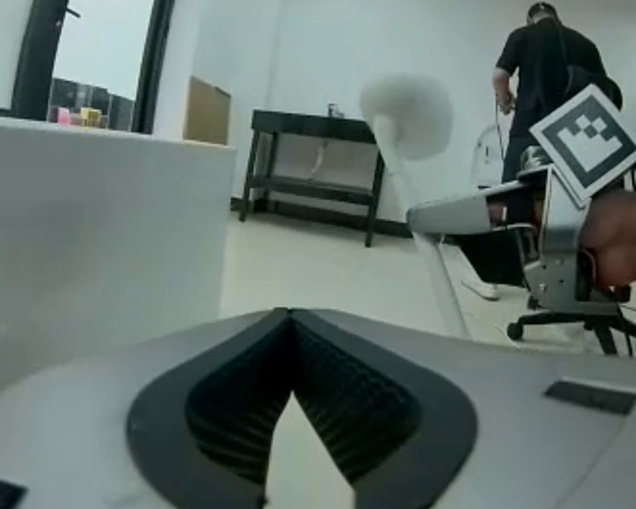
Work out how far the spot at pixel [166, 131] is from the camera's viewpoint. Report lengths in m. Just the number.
1.67

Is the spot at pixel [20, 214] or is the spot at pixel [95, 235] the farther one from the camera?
spot at pixel [95, 235]

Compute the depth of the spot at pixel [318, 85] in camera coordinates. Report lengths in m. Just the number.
2.09

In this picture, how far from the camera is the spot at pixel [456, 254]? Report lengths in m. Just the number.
2.12

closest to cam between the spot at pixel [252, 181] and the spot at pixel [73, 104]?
spot at pixel [73, 104]

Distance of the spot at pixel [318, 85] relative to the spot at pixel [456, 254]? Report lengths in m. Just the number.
1.71

